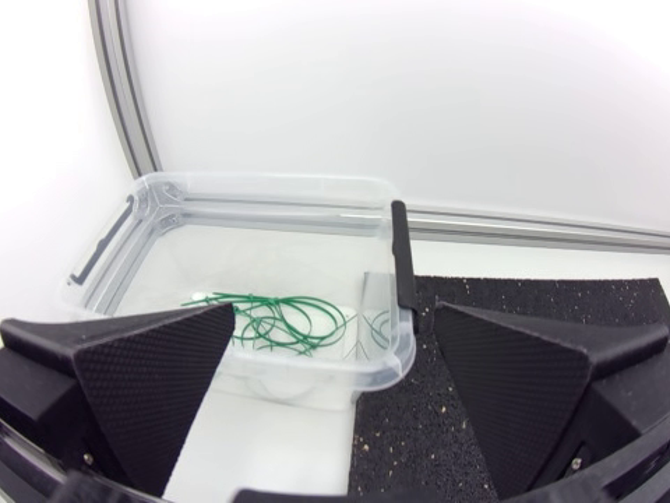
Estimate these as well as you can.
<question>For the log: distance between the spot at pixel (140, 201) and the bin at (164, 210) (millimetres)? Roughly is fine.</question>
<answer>About 33 millimeters.</answer>
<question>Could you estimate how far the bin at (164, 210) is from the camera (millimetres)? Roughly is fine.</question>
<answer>328 millimeters or so.</answer>
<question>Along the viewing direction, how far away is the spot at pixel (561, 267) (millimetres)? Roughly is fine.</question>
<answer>433 millimeters, roughly.</answer>
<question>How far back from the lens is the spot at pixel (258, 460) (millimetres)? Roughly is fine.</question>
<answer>I'd say 262 millimeters.</answer>
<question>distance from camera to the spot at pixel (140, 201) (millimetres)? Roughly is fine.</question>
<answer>Depth: 301 millimeters.</answer>
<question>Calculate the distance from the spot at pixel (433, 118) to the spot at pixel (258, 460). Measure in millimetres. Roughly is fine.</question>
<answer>I'd say 462 millimeters.</answer>
